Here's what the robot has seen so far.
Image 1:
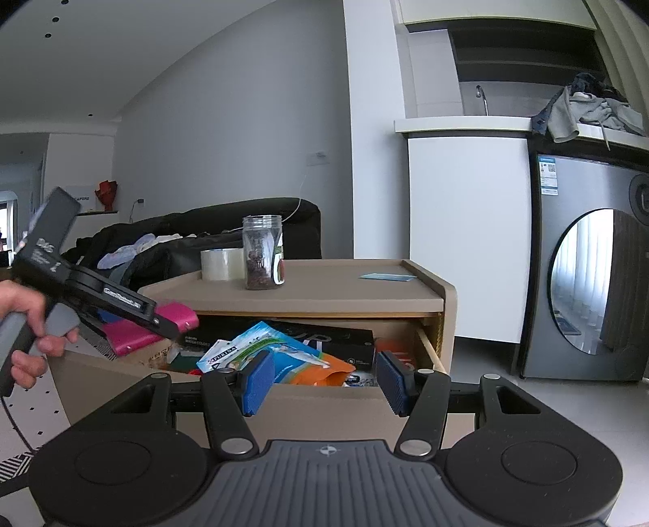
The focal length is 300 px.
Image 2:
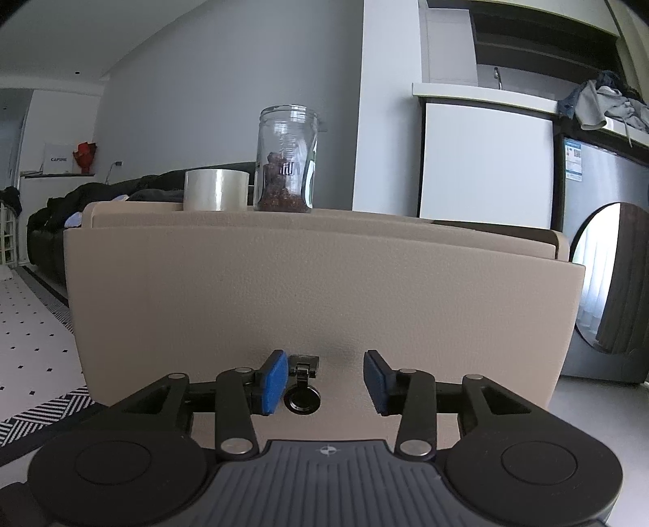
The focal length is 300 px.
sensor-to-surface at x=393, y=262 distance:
17.8 centimetres
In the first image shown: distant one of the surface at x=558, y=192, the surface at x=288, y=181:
the surface at x=288, y=181
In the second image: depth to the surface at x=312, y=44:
150.2 centimetres
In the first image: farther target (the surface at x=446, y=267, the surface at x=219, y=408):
the surface at x=446, y=267
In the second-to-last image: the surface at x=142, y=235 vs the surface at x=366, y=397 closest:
the surface at x=366, y=397
